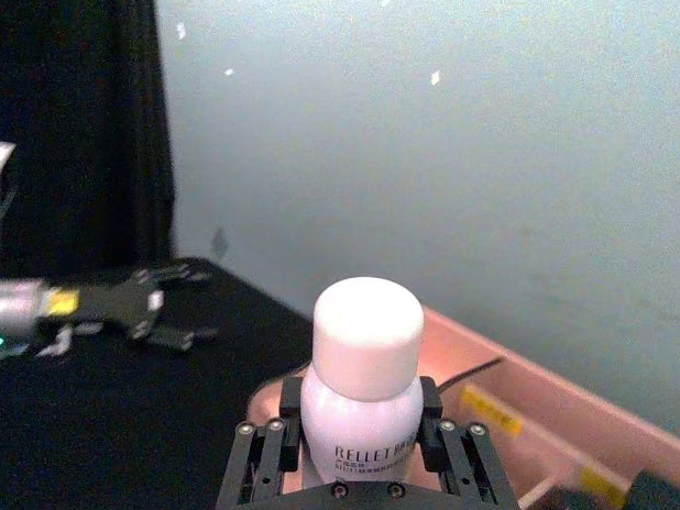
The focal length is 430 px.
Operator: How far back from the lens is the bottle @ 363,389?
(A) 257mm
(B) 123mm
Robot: (B) 123mm
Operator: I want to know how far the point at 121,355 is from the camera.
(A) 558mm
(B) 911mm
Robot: (A) 558mm
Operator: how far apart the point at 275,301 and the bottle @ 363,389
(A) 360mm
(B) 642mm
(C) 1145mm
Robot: (B) 642mm
